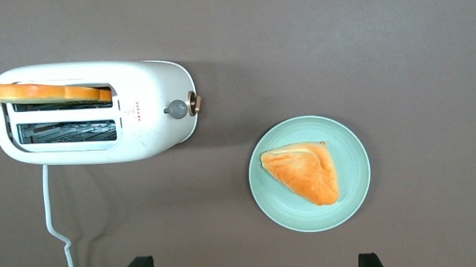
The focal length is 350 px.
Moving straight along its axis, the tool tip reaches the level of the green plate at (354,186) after 419 millimetres.
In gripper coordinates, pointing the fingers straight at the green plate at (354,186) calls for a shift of 130 millimetres to the right and 91 millimetres down.
